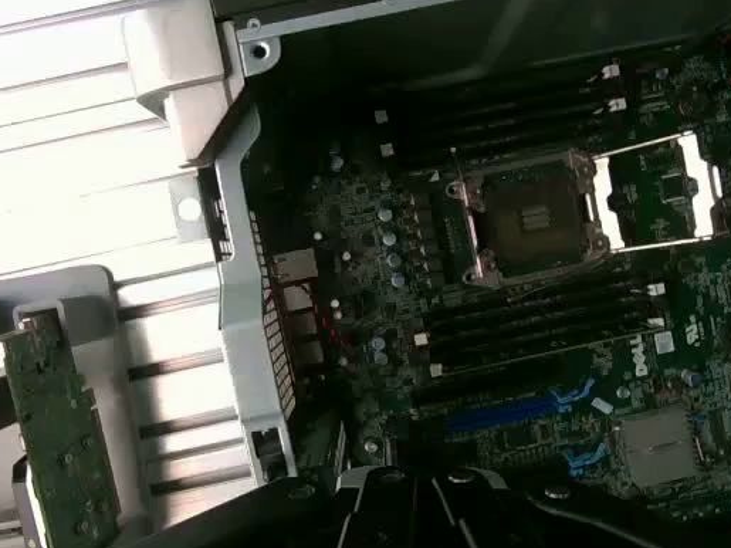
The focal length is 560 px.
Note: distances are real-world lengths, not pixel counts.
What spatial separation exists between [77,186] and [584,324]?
342 mm

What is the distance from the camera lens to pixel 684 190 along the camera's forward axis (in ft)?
1.14

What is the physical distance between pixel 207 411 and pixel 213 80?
0.793 ft

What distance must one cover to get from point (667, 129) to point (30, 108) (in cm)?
41.5

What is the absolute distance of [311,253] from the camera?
323 mm

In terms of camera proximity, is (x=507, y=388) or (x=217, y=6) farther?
(x=507, y=388)

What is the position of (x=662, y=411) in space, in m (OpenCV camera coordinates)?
(0.190, 0.088, 0.351)

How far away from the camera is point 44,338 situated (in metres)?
0.32

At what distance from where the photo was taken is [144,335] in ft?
1.23

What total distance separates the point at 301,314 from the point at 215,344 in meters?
0.08

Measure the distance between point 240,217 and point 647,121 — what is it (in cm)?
27.2

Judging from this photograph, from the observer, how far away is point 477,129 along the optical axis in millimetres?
346

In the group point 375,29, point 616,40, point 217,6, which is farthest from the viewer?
point 616,40

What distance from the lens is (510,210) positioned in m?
0.35

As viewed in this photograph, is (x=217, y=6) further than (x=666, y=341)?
No

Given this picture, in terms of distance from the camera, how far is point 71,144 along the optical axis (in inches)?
14.65

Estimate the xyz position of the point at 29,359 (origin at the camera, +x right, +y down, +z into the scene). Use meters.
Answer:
(-0.180, 0.046, 0.304)

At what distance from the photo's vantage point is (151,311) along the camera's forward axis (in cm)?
37.5

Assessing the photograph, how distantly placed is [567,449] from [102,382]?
305mm

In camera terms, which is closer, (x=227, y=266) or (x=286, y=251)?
(x=227, y=266)

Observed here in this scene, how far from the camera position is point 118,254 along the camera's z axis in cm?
37.4

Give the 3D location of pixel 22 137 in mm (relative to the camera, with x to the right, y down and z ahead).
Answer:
(-227, -91, 373)

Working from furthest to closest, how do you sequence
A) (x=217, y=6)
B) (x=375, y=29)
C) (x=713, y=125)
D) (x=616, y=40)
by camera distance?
1. (x=713, y=125)
2. (x=616, y=40)
3. (x=375, y=29)
4. (x=217, y=6)
